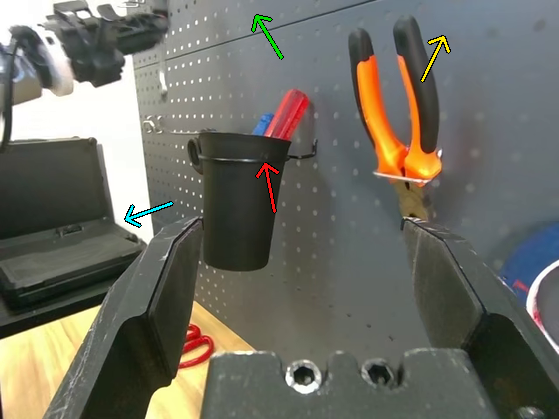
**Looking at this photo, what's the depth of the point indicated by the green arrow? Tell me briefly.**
About 37.1 cm from the camera.

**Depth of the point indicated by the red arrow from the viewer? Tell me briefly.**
That's 28.7 cm.

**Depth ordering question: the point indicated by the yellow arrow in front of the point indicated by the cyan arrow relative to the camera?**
yes

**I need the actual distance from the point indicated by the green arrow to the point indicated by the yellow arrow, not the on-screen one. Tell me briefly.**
21.3 cm

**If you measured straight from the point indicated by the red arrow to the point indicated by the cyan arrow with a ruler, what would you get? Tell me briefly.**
Close to 119.2 cm.

